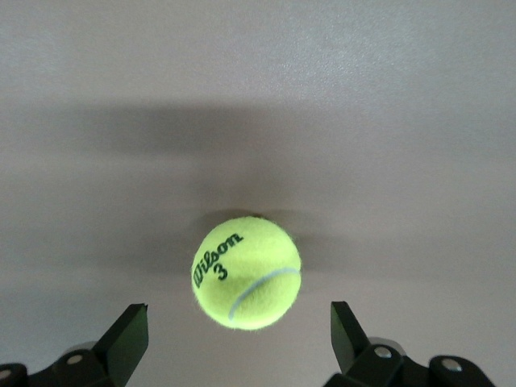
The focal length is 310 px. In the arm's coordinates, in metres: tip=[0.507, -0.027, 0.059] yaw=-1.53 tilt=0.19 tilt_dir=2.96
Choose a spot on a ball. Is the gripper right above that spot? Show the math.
Ball: pixel (247, 272)
Spot straight below the gripper: (240, 303)
Offset right in the picture ~ 0.005 m
Offset up in the picture ~ 0.017 m
Picture right, in the arm's axes = (cos(yaw), sin(yaw)) = (cos(-1.53), sin(-1.53)) = (0.041, -0.999)
Picture up, in the arm's axes = (-sin(yaw), cos(yaw)) = (0.999, 0.041)
Move = offset right * picture right + offset up * picture up = 0.005 * (0.041, -0.999) + 0.017 * (0.999, 0.041) = (0.017, -0.004) m
Target = tip + move = (0.507, -0.027) + (0.017, -0.004) = (0.524, -0.031) m
Length of the move = sqrt(0.017**2 + (-0.004)**2) = 0.017 m
Lined up (within 0.02 m)? 0.017 < 0.02, so yes
